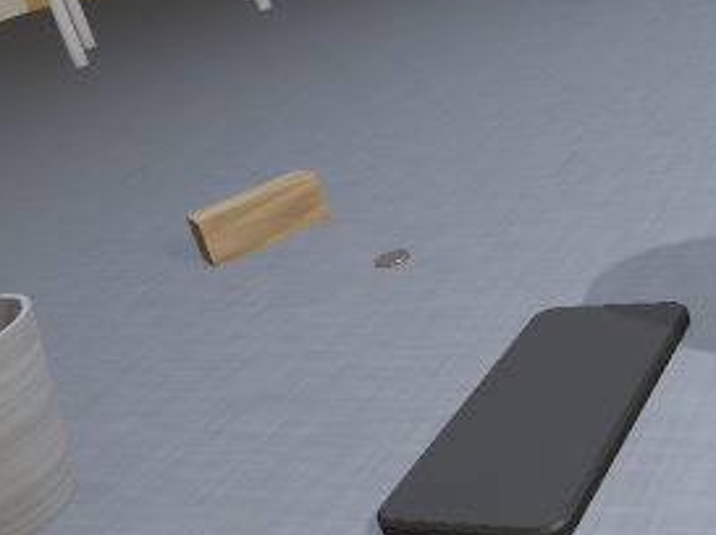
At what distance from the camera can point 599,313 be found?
0.455 m

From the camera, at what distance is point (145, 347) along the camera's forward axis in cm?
62.2

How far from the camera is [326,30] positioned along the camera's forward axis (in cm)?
167.0

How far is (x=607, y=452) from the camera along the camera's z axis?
0.361m

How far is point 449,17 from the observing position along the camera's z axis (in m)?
1.426

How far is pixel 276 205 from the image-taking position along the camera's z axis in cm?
72.5

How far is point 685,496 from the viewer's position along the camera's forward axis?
13.19 inches

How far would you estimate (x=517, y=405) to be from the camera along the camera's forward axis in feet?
1.336

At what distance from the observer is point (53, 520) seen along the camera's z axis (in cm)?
46.7
